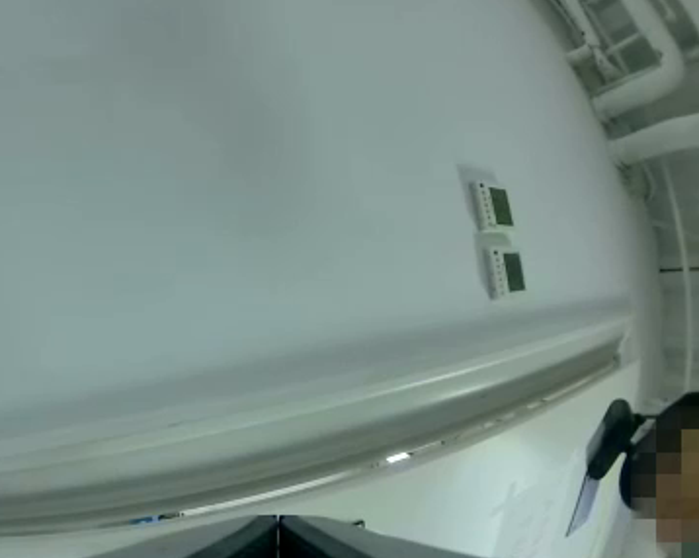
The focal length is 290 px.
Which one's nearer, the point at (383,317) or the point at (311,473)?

the point at (311,473)

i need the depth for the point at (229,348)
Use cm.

30.5 cm

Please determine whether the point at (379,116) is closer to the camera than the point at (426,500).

nope

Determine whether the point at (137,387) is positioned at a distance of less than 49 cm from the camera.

yep

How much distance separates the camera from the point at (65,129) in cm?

27.6 cm

